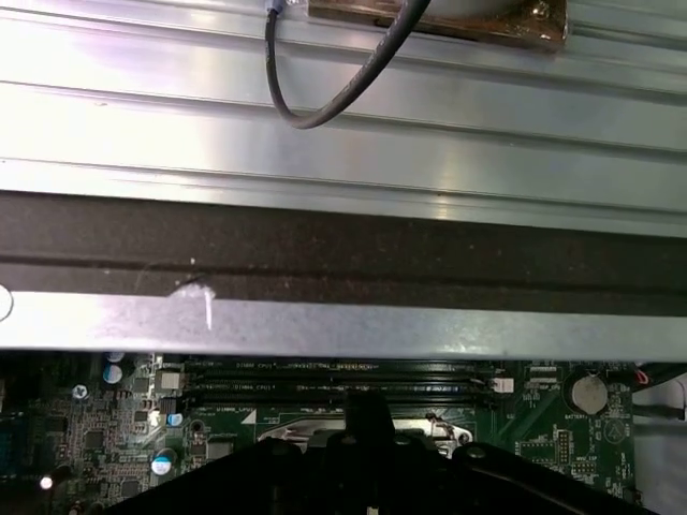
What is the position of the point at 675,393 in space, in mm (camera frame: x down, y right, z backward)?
(76, 198, -249)

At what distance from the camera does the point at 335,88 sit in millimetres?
249

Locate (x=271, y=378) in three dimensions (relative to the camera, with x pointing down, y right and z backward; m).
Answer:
(0.053, -0.033, -0.199)

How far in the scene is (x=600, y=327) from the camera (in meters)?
0.06

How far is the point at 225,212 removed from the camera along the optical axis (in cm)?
5.3

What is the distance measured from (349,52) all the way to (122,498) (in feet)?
0.85

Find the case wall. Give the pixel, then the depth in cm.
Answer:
(344,327), 5.6 cm

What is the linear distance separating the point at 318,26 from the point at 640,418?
0.976 feet

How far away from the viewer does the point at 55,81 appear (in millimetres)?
222

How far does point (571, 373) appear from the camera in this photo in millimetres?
223

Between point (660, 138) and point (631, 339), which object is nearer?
point (631, 339)

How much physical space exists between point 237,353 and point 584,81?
1.017 feet

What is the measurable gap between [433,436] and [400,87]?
197mm

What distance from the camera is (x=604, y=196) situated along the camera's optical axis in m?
0.27

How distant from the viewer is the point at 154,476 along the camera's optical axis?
188 millimetres

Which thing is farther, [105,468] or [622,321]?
[105,468]

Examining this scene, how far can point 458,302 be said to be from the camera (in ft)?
0.19

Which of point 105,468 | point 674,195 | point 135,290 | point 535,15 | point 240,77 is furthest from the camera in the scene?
point 674,195
